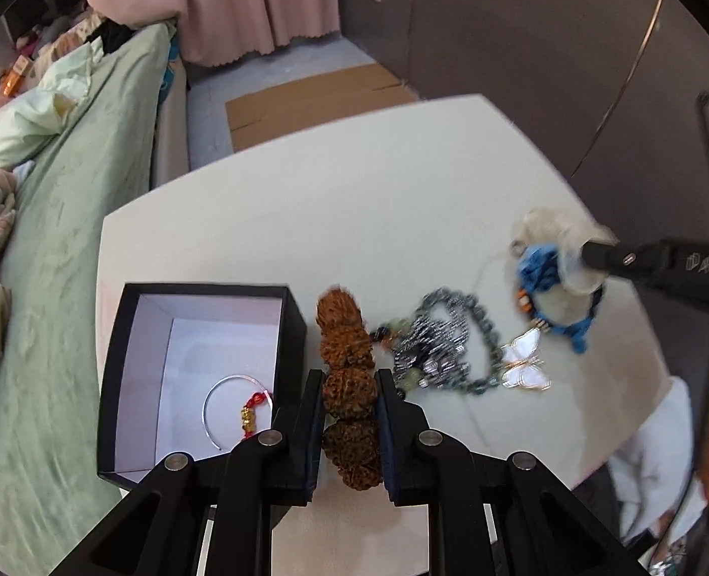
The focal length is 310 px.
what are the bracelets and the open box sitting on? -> a white table
From the black box at column 114, row 361, how far is the white butterfly pendant at column 524, row 358? -> 9.8in.
Check whether the black box at column 114, row 361 lies at a greater depth than the spot at column 116, row 248. Write 1 for yes and 0 for no. -> 0
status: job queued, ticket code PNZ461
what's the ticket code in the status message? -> the ticket code is PNZ461.
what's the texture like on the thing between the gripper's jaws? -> it's rough and bumpy, with deep wrinkles all over.
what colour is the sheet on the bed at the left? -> pale green
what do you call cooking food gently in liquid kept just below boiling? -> simmering
